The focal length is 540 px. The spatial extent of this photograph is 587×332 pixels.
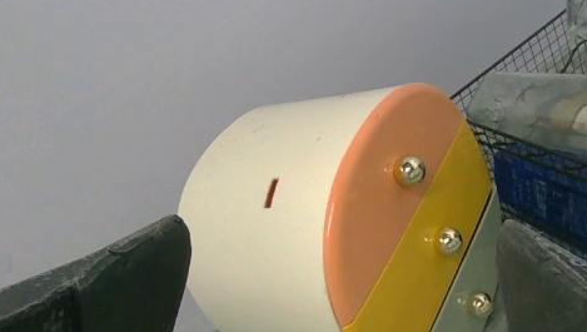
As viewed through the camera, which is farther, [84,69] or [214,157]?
[84,69]

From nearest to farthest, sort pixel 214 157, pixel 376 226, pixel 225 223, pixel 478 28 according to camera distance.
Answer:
pixel 376 226 < pixel 225 223 < pixel 214 157 < pixel 478 28

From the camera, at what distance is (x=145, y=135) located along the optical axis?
0.590 meters

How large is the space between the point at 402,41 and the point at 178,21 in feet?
0.898

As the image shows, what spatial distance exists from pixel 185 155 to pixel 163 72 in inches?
3.68

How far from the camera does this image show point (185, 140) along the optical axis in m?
0.606

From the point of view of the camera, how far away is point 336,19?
0.631 meters

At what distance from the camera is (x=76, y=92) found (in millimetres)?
554

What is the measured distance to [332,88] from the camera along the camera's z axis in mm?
654

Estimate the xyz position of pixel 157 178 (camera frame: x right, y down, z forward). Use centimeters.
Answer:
(-14.5, 1.3, 60.7)

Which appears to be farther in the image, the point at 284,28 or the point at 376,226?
the point at 284,28

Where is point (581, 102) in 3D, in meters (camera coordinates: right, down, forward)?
(0.229, -0.051, 0.403)

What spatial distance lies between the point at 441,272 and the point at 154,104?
0.343 metres

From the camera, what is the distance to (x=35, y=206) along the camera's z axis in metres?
0.570

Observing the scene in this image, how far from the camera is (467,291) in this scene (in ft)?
1.444

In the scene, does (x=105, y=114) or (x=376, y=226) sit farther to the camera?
(x=105, y=114)

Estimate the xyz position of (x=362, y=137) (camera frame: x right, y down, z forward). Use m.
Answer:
(0.047, -0.019, 0.359)

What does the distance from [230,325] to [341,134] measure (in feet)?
0.614

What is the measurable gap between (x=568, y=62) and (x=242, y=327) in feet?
1.428

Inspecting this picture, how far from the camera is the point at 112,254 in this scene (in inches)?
4.56

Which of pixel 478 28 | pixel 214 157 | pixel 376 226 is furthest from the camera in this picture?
pixel 478 28

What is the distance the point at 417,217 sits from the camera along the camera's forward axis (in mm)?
392

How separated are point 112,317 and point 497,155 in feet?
1.616
